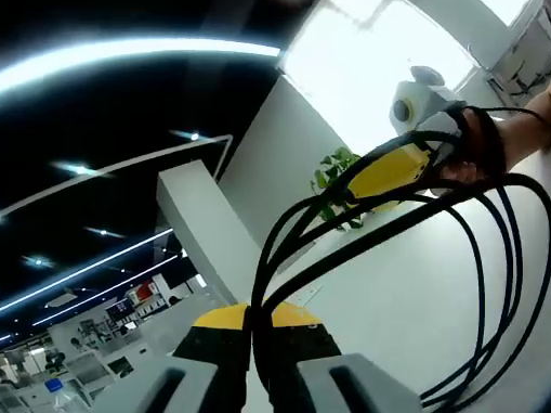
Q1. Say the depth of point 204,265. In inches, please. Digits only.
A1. 111.3

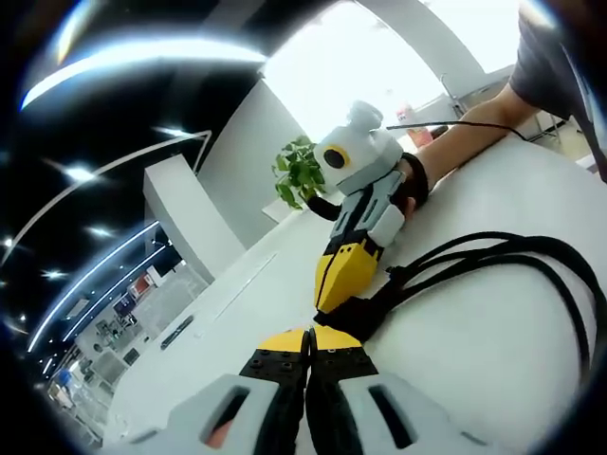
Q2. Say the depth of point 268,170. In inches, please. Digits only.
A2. 113.7

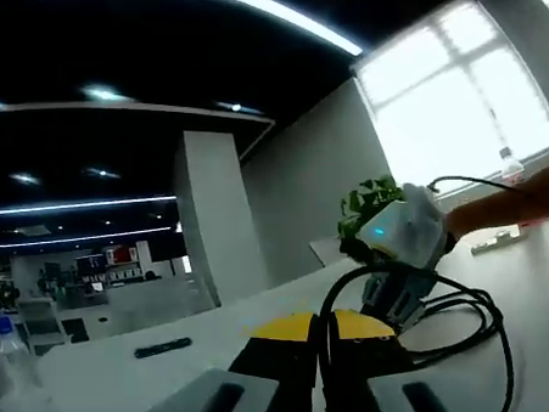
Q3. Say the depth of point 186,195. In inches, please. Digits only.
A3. 117.9

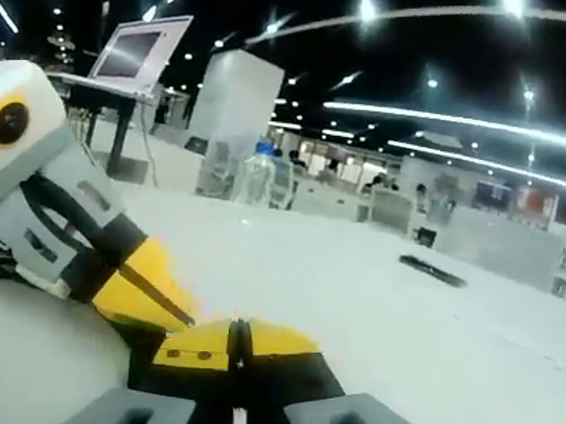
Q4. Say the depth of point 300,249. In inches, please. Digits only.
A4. 18.3

